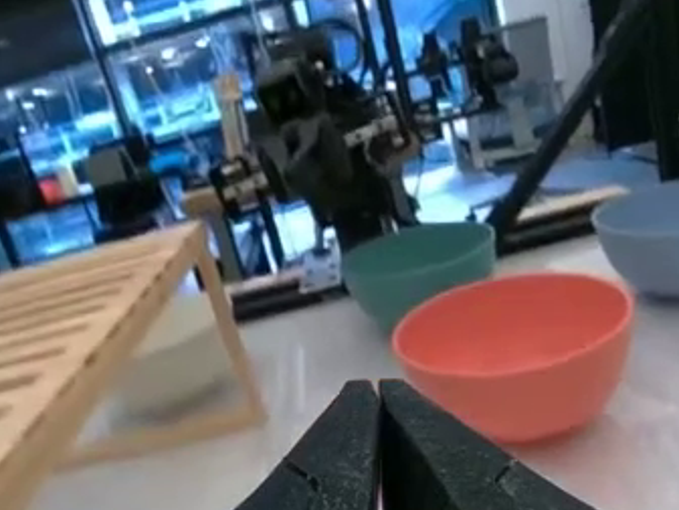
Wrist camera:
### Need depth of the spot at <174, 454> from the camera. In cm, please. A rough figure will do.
Approximately 52 cm

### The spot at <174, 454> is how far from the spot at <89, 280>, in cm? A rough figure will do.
Approximately 20 cm

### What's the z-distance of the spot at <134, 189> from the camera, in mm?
Approximately 3650 mm

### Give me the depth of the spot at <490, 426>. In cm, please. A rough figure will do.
Approximately 38 cm

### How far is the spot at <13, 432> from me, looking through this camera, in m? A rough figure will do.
Approximately 0.20 m

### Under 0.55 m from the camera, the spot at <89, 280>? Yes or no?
Yes

